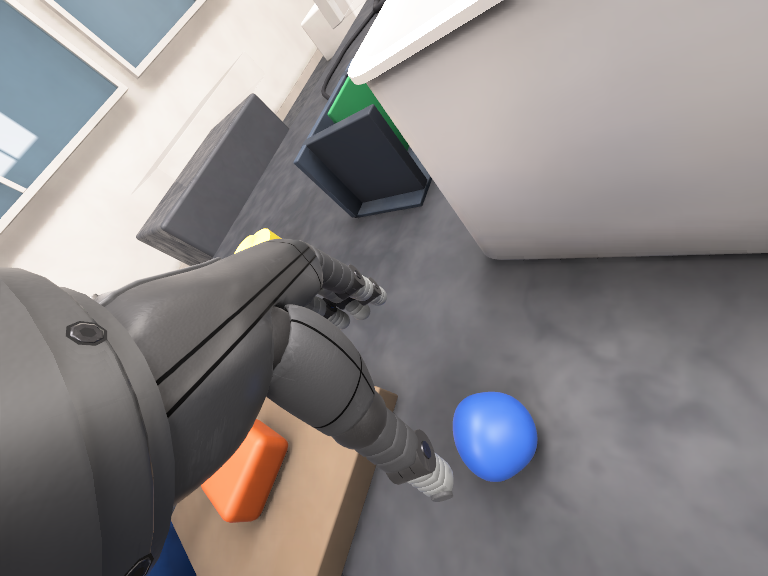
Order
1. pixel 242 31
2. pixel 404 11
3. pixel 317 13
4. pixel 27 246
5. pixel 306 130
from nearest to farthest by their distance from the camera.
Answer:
pixel 404 11 < pixel 306 130 < pixel 317 13 < pixel 27 246 < pixel 242 31

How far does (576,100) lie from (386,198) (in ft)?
0.95

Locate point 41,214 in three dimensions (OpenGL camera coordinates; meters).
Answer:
(-1.680, 0.361, -1.483)

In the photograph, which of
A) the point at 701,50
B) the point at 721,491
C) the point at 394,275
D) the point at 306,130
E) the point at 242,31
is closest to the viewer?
the point at 701,50

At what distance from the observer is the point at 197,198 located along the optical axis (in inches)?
31.83

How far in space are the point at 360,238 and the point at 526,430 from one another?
0.30 meters

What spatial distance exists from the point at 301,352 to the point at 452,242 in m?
0.26

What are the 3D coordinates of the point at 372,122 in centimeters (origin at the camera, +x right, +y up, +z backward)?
(-1.1, 16.3, -29.7)

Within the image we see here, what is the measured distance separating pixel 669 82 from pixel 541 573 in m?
0.23

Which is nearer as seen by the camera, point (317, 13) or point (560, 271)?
point (560, 271)

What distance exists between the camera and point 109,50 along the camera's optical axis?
5.146 ft

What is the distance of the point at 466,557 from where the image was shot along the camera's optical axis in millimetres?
180

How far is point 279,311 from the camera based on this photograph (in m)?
0.08

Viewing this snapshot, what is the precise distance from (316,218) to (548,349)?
0.42m

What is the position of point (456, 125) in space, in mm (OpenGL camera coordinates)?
(37, 83, -154)

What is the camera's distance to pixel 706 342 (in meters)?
0.16

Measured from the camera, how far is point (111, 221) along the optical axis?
5.485 ft

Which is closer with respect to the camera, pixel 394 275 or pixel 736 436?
pixel 736 436

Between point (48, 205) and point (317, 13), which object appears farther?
point (48, 205)

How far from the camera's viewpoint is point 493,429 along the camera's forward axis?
0.17 metres

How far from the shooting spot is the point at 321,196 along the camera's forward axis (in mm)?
548

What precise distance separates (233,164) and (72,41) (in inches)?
63.20

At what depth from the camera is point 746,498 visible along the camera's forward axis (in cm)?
13.2
